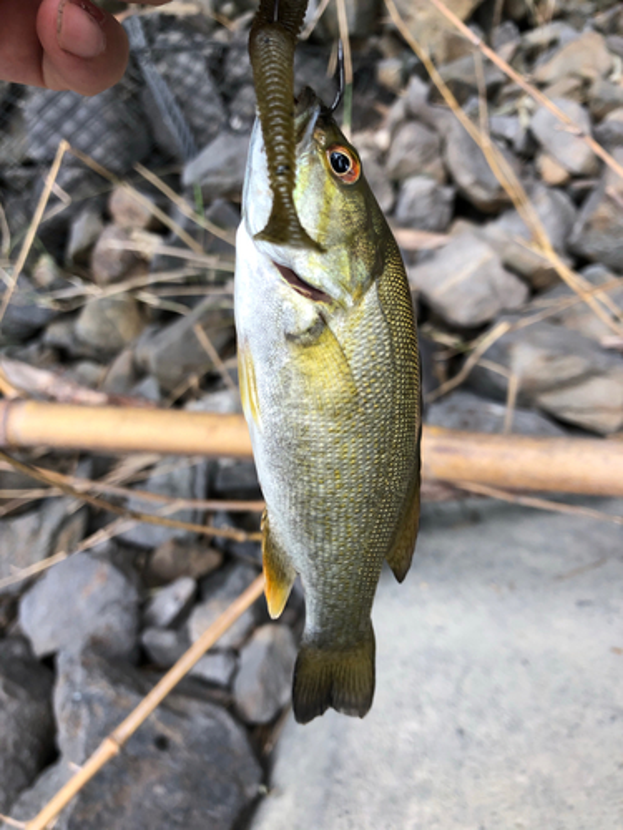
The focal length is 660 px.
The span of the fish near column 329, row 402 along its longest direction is eight inches.
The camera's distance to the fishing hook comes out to eight inches.
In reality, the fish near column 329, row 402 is two inches wide.
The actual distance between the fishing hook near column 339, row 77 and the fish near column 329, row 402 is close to four inches.
